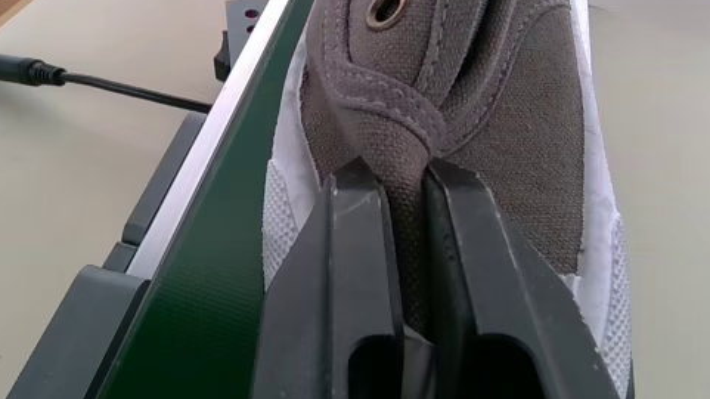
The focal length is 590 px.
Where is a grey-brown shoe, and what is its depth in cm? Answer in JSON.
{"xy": [442, 50], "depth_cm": 10.3}
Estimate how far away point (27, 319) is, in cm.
17.6
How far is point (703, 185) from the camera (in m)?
0.22
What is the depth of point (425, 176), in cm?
9.5
